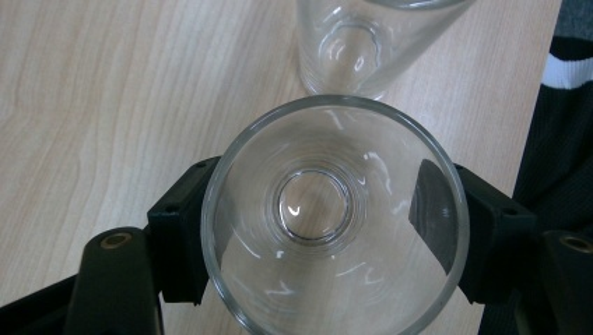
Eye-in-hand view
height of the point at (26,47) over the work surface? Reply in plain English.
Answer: Relative to the work surface, the height of the point at (26,47) is 0.0 centimetres.
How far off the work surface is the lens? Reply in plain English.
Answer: The lens's height over the work surface is 18.2 centimetres.
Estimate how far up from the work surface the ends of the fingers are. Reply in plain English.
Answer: To bring its tips level with the work surface, the hand must descend 6.8 centimetres.
